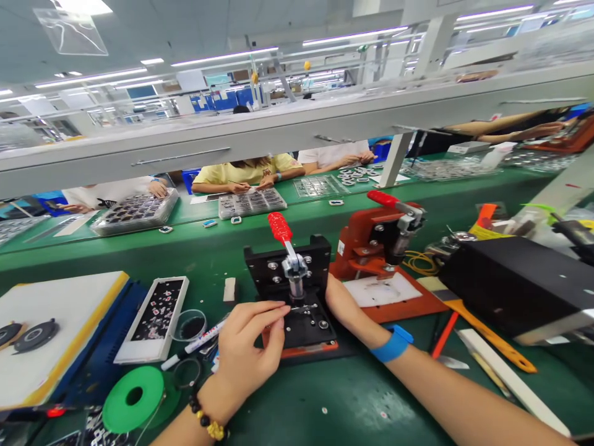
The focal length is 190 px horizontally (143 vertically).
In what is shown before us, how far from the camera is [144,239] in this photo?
633mm

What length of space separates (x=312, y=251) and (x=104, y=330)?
0.378m

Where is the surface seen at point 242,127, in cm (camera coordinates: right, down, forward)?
(-6.4, -14.9, 21.8)

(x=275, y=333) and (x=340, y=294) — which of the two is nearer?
(x=275, y=333)

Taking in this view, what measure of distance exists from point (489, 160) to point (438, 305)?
0.965m

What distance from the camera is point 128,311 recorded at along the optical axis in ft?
1.054

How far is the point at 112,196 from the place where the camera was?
2.998ft

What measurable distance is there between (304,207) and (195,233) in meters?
0.434

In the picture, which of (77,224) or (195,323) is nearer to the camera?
(195,323)

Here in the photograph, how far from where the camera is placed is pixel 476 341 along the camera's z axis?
0.366 metres

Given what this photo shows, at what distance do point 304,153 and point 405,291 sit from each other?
3.620ft

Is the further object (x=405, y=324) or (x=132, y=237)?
(x=132, y=237)

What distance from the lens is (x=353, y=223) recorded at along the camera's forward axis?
33.2cm

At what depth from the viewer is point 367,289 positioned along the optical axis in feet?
1.375

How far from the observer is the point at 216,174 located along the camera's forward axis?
38.86 inches

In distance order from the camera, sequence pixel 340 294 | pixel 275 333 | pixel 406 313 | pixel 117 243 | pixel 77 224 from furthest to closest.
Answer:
pixel 77 224
pixel 117 243
pixel 406 313
pixel 340 294
pixel 275 333

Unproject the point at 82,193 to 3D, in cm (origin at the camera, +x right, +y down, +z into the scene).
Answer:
(-116.2, -21.9, 83.8)

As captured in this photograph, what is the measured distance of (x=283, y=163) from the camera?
1041 mm

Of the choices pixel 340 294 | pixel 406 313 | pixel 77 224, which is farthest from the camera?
pixel 77 224

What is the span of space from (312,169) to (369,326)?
117.0 cm

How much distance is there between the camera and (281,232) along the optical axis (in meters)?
0.220

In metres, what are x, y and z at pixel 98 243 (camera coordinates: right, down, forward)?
(-0.776, 0.110, 0.617)

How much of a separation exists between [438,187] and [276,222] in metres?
0.927
